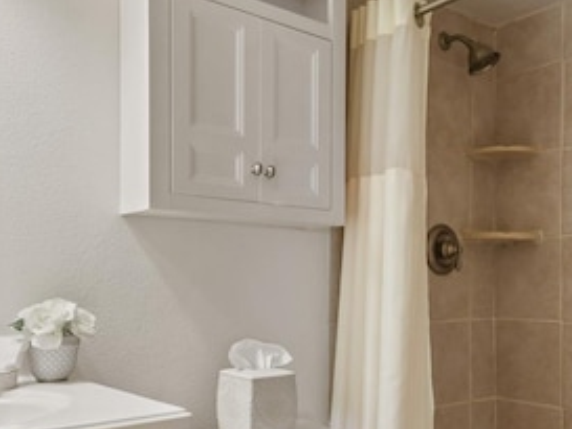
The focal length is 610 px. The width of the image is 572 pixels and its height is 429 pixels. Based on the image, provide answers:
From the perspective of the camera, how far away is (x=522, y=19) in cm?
255

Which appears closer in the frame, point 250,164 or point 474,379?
point 250,164

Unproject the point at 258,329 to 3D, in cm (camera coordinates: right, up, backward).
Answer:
(-8, -35, -178)

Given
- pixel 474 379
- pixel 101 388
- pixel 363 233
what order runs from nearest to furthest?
pixel 101 388, pixel 363 233, pixel 474 379

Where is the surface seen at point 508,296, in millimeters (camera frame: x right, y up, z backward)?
(911, -343, -2489)

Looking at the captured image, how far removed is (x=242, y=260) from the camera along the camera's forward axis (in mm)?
1765

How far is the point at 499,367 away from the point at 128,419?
1.93m

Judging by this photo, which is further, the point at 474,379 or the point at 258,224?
the point at 474,379

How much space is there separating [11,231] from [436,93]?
65.3 inches

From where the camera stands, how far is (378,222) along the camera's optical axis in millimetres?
1850

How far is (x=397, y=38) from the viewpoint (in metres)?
1.89

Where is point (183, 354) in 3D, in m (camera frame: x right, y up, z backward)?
(-0.28, -0.38, -1.61)

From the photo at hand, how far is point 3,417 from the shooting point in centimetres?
114

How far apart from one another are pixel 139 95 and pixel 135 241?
0.37 meters

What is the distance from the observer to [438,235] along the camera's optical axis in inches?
91.7

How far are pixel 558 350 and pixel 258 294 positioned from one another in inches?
49.8

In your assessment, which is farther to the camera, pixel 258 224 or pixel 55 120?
pixel 258 224

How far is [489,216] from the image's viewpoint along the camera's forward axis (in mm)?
2542

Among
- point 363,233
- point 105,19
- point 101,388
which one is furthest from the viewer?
point 363,233

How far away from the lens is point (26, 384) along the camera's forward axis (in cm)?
130

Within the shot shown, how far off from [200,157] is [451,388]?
1.41m

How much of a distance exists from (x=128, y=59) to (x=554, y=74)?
168cm

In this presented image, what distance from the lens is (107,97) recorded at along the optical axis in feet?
5.12
